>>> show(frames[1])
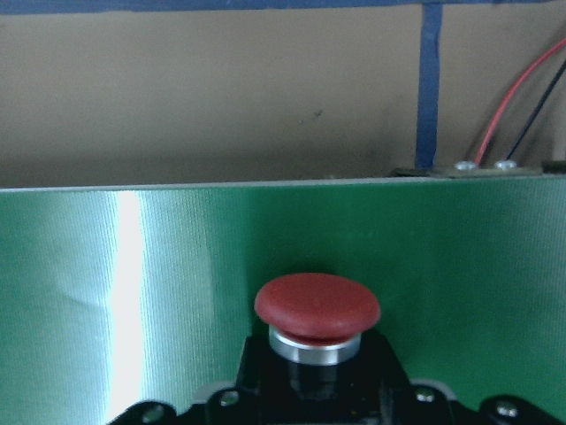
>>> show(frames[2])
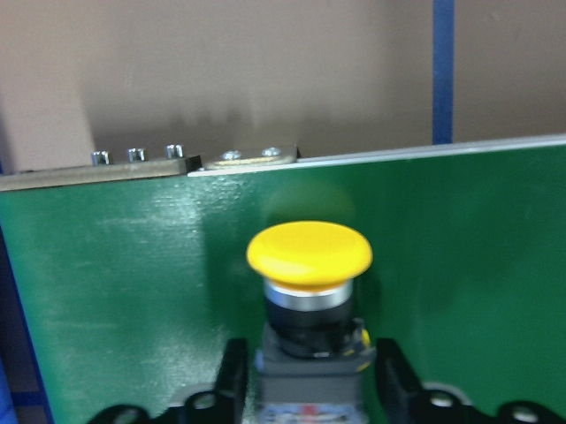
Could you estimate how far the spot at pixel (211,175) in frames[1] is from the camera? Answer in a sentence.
It's roughly 21.7 cm from the lens.

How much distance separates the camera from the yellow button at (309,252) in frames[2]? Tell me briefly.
12.9 cm or so.

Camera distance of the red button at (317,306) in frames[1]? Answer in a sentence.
The red button at (317,306) in frames[1] sits about 13.3 cm away.

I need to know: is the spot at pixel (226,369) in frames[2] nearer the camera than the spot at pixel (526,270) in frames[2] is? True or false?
true

